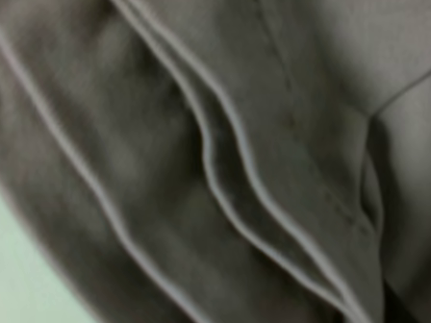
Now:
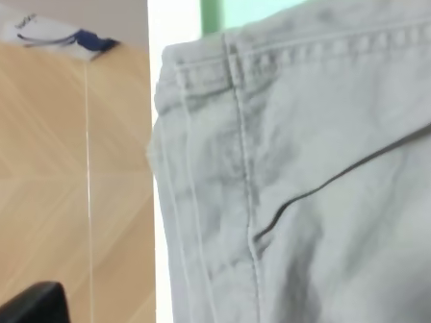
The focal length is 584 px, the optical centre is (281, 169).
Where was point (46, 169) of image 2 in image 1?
out of view
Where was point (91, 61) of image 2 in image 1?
out of view
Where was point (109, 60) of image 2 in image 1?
out of view
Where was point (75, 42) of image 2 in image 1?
out of view
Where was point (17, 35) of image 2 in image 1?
out of view
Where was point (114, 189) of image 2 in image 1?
out of view
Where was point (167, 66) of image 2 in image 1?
out of view
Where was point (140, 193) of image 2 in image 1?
out of view
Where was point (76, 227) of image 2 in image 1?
out of view
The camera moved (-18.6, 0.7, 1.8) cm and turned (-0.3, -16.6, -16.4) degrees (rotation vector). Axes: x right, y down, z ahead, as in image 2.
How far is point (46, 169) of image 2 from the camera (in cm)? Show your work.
In image 1: out of view, so can't triangulate
Depth by eye: about 141.3 cm
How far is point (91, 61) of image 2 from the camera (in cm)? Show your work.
In image 1: out of view, so can't triangulate
Depth by eye: about 136.8 cm
